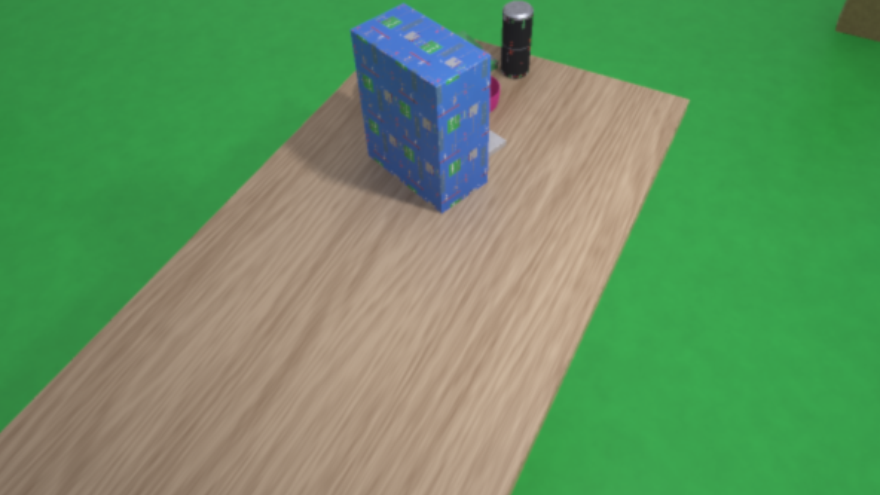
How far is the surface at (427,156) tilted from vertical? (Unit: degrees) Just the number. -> 0
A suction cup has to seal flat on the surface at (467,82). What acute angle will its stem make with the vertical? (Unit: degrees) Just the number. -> 90
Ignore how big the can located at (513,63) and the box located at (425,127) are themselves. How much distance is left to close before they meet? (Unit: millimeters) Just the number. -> 213
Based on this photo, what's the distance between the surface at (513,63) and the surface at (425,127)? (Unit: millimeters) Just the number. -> 362
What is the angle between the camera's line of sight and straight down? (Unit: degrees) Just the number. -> 40
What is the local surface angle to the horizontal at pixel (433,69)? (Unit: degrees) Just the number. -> 0
